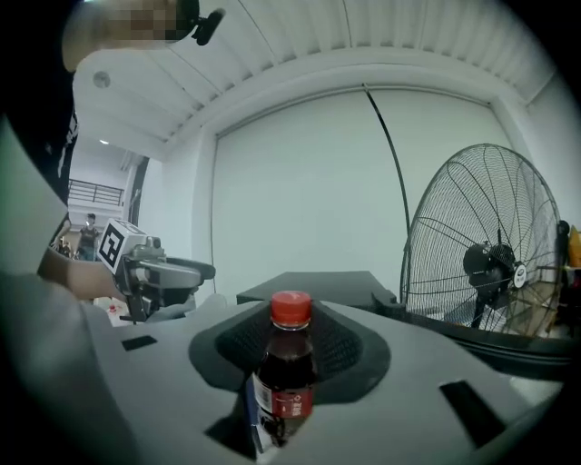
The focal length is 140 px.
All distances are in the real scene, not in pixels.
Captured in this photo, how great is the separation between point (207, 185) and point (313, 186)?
1.080 metres

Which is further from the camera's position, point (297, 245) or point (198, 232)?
point (198, 232)

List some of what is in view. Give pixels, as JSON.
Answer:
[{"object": "dark cola bottle", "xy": [289, 376]}]

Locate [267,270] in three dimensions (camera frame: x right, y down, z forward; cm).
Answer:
(-18.9, 29.0, 104.6)

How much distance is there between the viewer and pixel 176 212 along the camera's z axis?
1.205 metres

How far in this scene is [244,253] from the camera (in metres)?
1.121

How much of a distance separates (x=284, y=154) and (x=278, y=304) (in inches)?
46.62

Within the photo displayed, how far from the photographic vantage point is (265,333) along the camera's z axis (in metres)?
0.091

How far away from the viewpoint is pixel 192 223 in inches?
43.31

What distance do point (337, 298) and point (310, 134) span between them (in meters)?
1.194

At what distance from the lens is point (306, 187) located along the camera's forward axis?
97.7cm

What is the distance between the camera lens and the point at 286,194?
1.023 m

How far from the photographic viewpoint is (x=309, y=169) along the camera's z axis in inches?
38.45

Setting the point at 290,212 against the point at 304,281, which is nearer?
the point at 304,281

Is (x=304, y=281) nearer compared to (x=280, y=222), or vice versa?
(x=304, y=281)

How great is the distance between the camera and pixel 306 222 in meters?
0.966

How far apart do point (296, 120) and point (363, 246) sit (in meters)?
1.203

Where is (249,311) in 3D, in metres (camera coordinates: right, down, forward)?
(-0.029, 0.054, 0.085)
